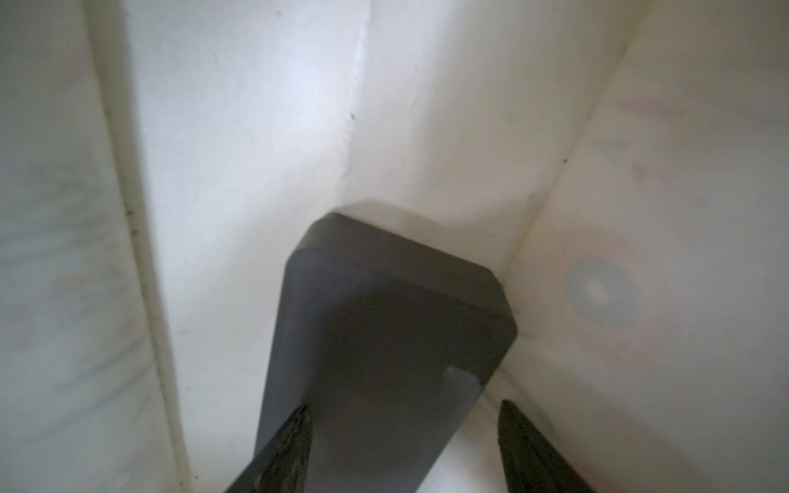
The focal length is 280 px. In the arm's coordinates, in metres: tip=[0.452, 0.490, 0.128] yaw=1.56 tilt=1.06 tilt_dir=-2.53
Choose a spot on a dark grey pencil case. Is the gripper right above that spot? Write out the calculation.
Dark grey pencil case: pixel (384, 320)
Spot straight below the gripper: (399, 412)
Offset right in the picture ≈ 0.012 m (measured parallel to the ground, though from here the point appears left of the landing spot)
Offset up in the picture ≈ 0.027 m
Picture right, in the arm's axes = (cos(yaw), sin(yaw)) = (cos(1.56), sin(1.56)) = (0.011, 1.000)
Picture up, in the arm's axes = (-sin(yaw), cos(yaw)) = (-1.000, 0.011)
Move = offset right * picture right + offset up * picture up = 0.012 * (0.011, 1.000) + 0.027 * (-1.000, 0.011) = (-0.027, 0.012) m
New position = tip + move = (0.452, 0.490) + (-0.027, 0.012) = (0.425, 0.502) m
Length of the move = sqrt((-0.027)^2 + 0.012^2) = 0.030 m
Lined up (within 0.02 m)? 0.030 >= 0.02, so no
